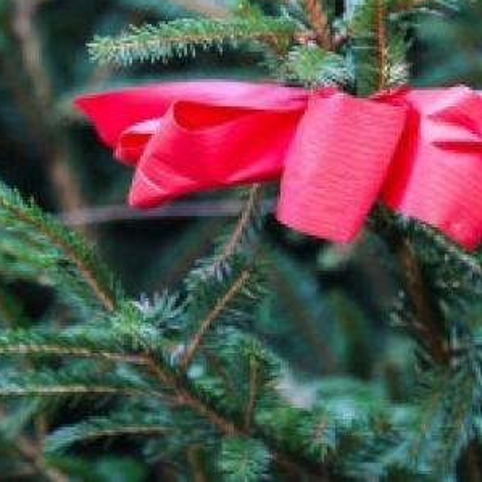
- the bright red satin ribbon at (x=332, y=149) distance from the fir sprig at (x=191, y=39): 2.4 in.
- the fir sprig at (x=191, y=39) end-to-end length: 2.8 in.
